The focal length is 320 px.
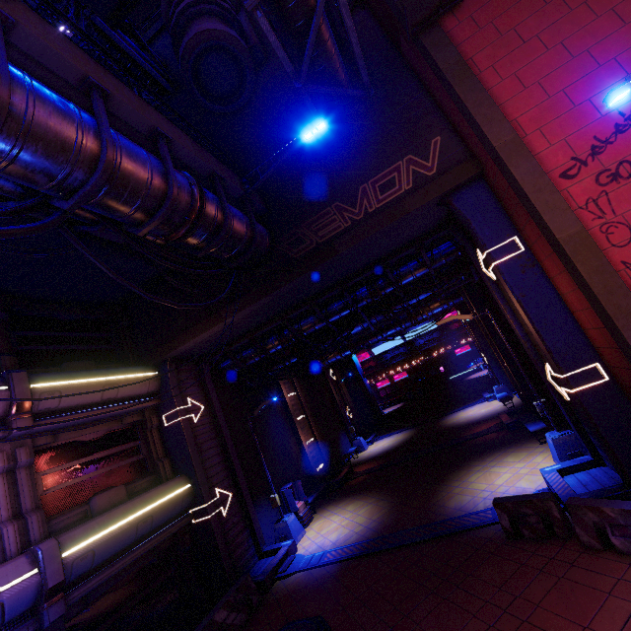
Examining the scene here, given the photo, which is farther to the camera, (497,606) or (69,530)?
(69,530)

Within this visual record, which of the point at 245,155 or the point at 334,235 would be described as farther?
the point at 245,155

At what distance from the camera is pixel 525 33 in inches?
286

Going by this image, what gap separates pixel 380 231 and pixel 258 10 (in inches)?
245

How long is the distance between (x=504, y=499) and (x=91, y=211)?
1254 cm

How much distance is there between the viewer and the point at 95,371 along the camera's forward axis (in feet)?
37.0

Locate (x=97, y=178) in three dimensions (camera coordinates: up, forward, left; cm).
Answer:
(250, 577, 399)

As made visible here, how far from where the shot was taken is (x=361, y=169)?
34.8 feet

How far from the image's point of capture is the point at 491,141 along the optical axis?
7.20 metres

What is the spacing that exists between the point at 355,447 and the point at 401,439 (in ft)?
11.9

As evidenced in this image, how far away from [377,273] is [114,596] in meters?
14.3

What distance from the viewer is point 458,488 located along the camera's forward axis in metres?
12.4

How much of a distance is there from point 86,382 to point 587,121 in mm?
15492

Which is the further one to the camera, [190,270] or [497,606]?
[190,270]

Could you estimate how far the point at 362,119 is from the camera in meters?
10.9

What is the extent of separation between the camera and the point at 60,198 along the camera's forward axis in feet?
20.2

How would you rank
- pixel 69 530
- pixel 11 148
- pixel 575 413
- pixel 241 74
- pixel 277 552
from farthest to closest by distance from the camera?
1. pixel 277 552
2. pixel 241 74
3. pixel 575 413
4. pixel 69 530
5. pixel 11 148

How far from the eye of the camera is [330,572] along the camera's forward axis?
34.2 feet

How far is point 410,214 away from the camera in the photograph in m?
9.81

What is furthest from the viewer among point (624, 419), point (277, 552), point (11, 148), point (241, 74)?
point (277, 552)

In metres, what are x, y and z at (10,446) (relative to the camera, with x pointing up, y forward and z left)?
(-3.67, 8.88, 8.58)

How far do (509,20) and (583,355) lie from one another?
8.31 meters

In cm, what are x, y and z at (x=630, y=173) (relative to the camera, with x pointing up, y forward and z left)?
(286, 634, -633)
